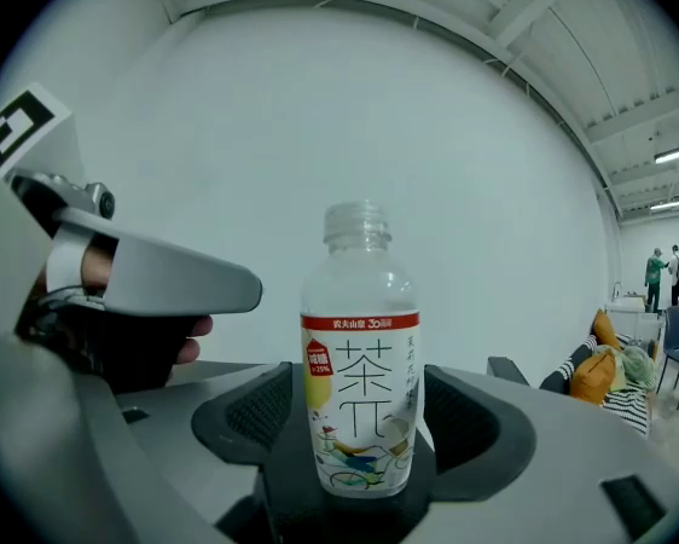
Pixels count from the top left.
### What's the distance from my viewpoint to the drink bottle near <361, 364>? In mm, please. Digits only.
71

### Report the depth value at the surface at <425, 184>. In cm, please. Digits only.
44.8

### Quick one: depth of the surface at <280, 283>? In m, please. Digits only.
0.383

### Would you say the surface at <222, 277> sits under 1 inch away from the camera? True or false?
False

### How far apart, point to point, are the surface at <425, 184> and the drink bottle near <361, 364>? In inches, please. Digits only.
20.7

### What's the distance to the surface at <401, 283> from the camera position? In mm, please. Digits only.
83

